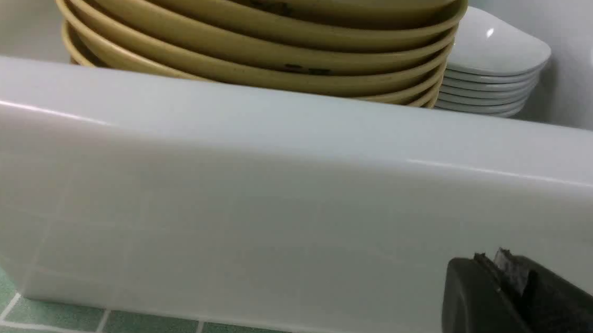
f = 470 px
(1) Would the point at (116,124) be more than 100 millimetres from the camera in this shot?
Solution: Yep
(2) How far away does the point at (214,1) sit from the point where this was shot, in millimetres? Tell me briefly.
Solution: In camera coordinates, the point at (214,1) has a depth of 174 millimetres.
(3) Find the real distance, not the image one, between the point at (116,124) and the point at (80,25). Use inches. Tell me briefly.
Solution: The real-world distance between the point at (116,124) and the point at (80,25) is approximately 4.1 inches.
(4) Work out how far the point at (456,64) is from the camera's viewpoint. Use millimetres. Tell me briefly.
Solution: From the lens, the point at (456,64) is about 352 millimetres away.
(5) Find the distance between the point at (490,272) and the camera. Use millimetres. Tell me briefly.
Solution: The estimated depth of the point at (490,272) from the camera is 103 millimetres.
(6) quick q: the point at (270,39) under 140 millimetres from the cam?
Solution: Nope
